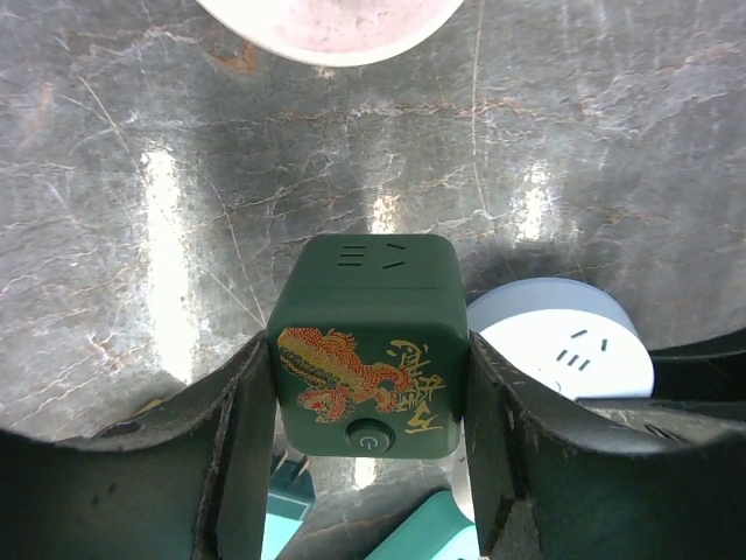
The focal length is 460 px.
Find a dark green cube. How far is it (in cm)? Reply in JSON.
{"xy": [368, 333], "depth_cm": 12.1}
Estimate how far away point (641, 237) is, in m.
0.274
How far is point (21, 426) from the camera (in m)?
0.205
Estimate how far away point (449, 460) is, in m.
0.290
